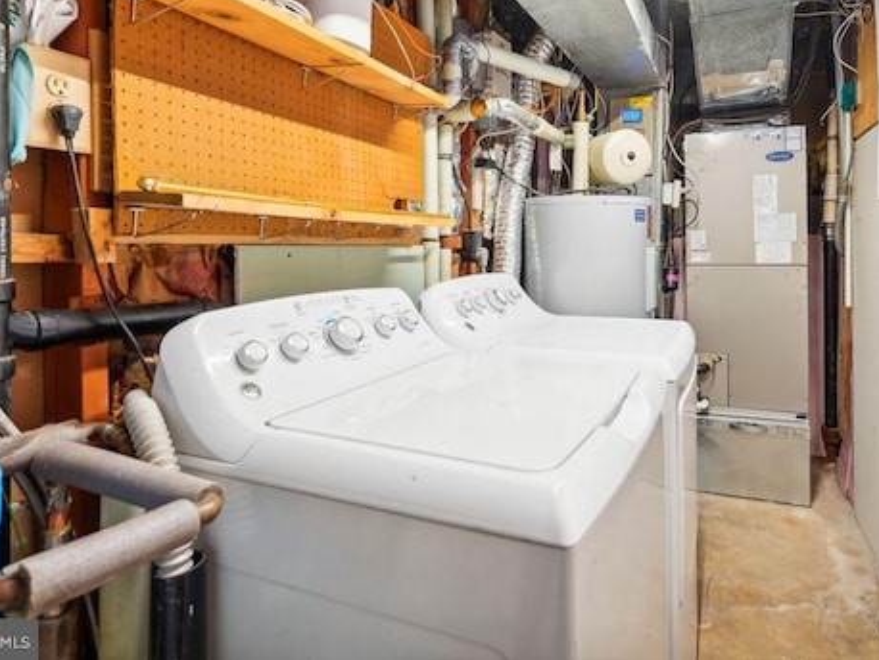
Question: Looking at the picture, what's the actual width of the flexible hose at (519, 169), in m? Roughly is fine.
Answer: 0.1

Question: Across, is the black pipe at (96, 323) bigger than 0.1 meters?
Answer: nope

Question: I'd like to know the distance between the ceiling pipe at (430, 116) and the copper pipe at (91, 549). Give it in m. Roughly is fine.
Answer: 1.6

